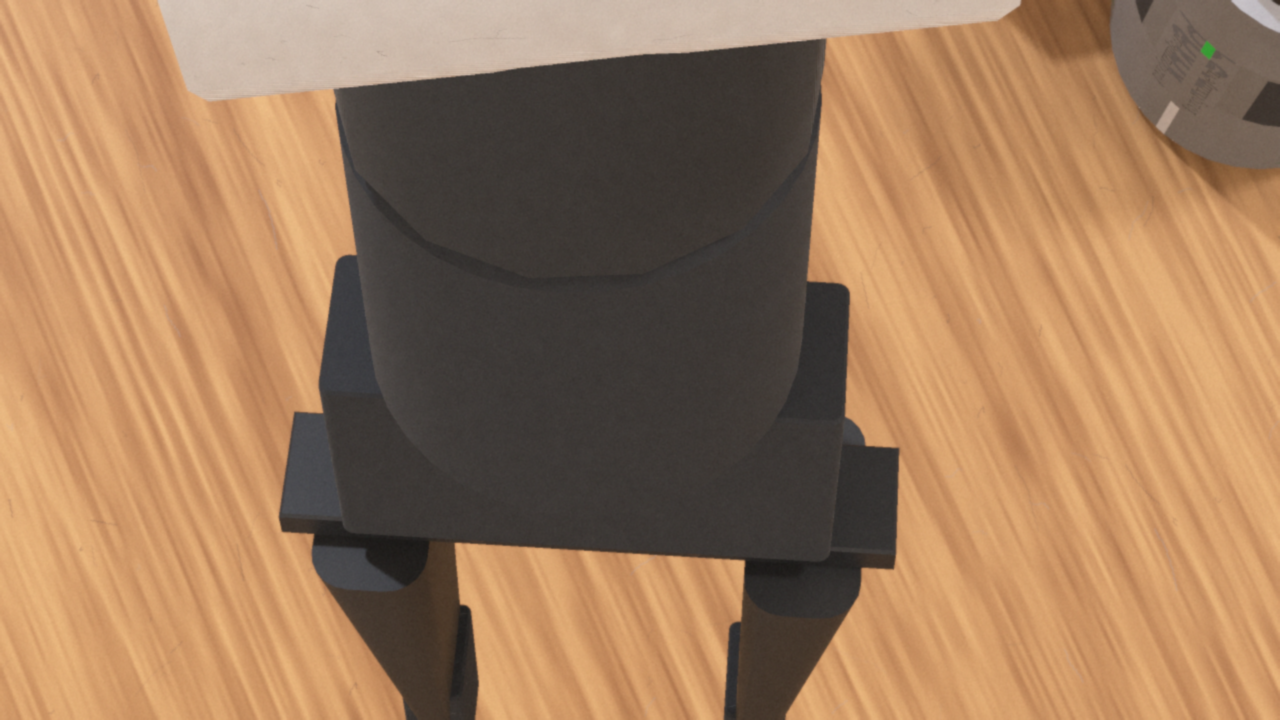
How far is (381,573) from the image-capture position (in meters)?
0.48

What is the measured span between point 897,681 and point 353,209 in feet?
1.25

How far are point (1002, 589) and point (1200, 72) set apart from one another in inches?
5.36

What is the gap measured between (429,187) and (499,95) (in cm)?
2.6

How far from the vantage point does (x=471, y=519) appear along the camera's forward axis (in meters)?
0.47

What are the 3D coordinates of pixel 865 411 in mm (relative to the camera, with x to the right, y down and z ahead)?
(56, 13, 765)

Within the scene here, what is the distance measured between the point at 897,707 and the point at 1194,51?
174 millimetres

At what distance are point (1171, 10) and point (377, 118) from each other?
0.38 m

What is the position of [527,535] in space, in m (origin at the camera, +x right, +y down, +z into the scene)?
(-0.017, 0.027, 0.474)

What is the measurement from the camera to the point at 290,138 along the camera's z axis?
77.9 centimetres

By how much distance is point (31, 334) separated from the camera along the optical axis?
2.526 ft

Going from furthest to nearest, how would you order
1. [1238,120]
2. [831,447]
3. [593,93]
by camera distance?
[1238,120]
[831,447]
[593,93]

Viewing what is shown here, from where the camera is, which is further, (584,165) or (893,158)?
(893,158)

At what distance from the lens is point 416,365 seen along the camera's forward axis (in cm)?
41.0

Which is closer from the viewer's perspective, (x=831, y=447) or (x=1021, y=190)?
(x=831, y=447)

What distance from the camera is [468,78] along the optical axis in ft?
1.13

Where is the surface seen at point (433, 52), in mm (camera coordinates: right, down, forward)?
(-22, -32, 320)

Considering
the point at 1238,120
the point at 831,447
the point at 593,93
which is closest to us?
the point at 593,93

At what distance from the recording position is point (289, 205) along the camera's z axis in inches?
30.54

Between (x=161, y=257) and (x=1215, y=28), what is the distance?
26.8 cm

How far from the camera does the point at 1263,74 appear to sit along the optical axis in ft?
2.29

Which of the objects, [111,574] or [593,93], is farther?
[111,574]

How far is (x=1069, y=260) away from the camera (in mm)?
772
